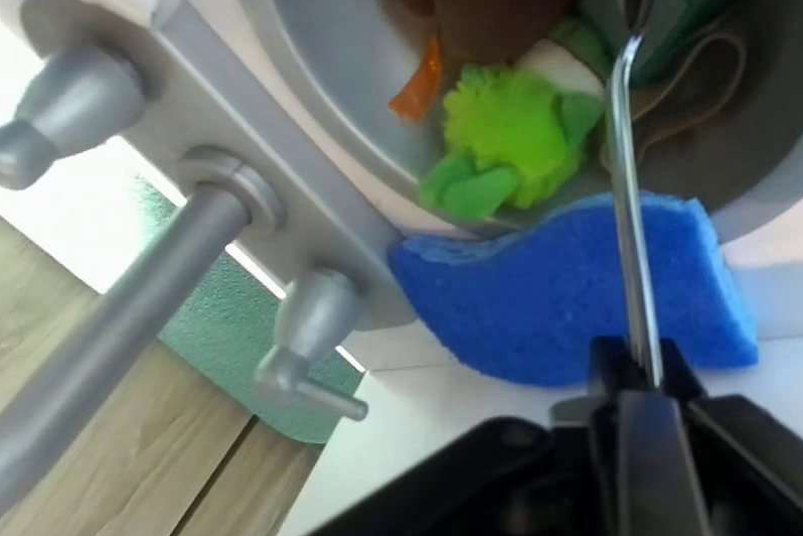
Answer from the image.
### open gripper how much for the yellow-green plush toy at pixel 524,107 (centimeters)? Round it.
5 centimeters

